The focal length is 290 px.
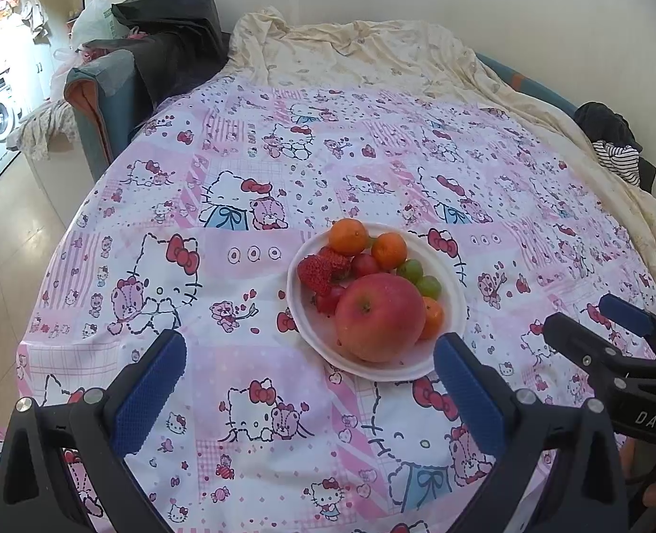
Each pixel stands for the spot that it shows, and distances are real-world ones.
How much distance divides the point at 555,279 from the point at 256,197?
45.7 cm

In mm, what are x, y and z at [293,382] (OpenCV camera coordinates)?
(-28, 97, 231)

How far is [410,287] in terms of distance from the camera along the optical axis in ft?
0.840

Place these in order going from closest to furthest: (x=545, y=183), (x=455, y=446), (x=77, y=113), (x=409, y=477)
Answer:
(x=409, y=477), (x=455, y=446), (x=77, y=113), (x=545, y=183)

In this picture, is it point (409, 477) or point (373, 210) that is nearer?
point (409, 477)

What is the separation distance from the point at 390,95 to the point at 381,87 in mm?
95

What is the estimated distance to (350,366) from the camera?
0.799 ft

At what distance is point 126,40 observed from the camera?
1.316ft

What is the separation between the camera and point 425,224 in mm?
382

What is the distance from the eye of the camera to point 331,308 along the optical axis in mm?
292

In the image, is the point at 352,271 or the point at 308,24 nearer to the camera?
the point at 352,271

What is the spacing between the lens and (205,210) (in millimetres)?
328

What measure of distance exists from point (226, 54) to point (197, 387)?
1.222m

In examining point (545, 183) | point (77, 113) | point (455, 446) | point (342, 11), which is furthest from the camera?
point (342, 11)

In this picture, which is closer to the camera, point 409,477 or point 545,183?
point 409,477

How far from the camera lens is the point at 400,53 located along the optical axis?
1.084m

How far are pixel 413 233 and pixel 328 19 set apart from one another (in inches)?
55.67

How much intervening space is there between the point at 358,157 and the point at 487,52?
4.273 ft

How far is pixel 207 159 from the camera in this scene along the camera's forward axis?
0.401 m

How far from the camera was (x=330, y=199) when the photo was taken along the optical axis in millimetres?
395

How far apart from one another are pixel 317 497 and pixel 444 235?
1.116ft

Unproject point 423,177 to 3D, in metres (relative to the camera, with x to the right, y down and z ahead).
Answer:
(0.164, -0.149, 0.462)

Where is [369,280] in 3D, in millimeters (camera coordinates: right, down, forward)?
(36, 12, 253)
